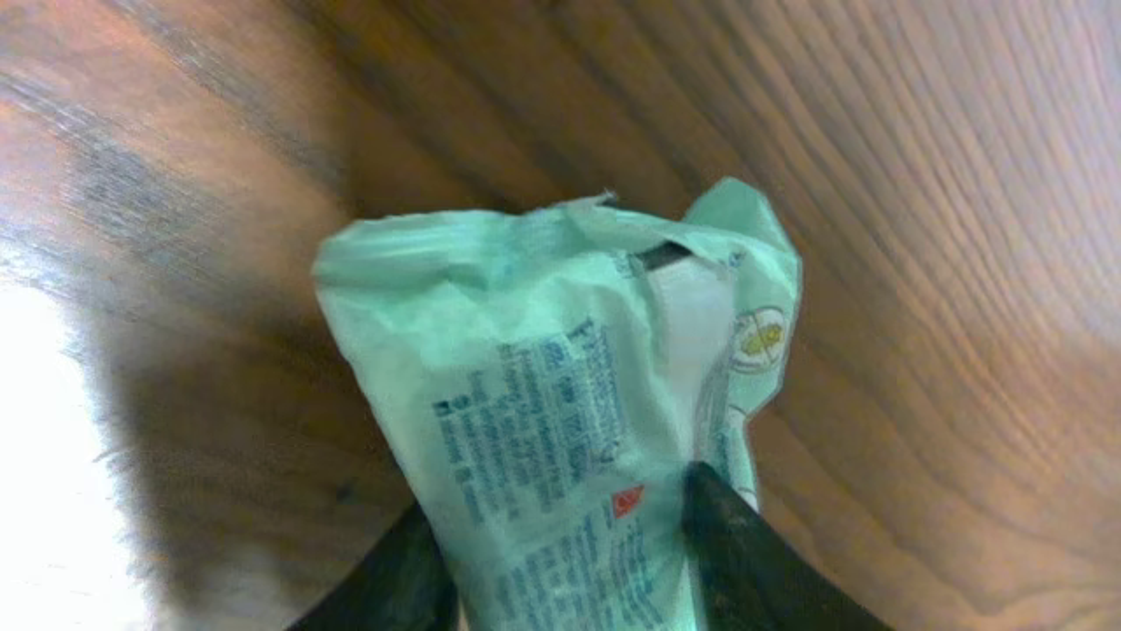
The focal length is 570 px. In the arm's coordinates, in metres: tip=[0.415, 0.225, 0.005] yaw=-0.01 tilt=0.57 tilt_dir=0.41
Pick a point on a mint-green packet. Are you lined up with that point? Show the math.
Mint-green packet: pixel (563, 335)
Going straight down, the gripper lands at: (554, 521)
Offset right in the image ≈ -0.006 m
Offset up in the image ≈ 0.035 m
Image right, in the arm's axes = (cos(yaw), sin(yaw)) = (cos(-0.01), sin(-0.01)) = (1.000, -0.010)
Image up, in the arm's axes = (-sin(yaw), cos(yaw)) = (0.010, 1.000)
Move = offset right × image right + offset up × image up = -0.006 × (1.000, -0.010) + 0.035 × (0.010, 1.000) = (-0.006, 0.035) m
Goal = tip + move = (0.415, 0.225) + (-0.006, 0.035) = (0.409, 0.260) m
Distance to move = √((-0.006)² + 0.035²) = 0.036 m
Lined up (within 0.02 m)? 0.036 ≥ 0.02, so no
